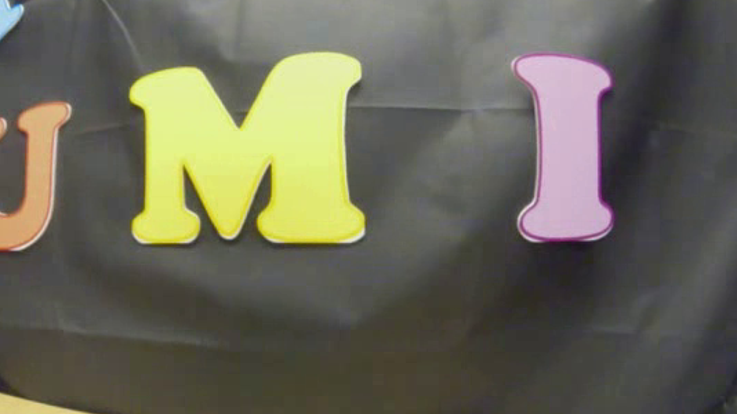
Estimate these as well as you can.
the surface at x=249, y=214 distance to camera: 0.639 m
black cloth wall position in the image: x=320, y=330
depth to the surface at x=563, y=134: 0.617 m
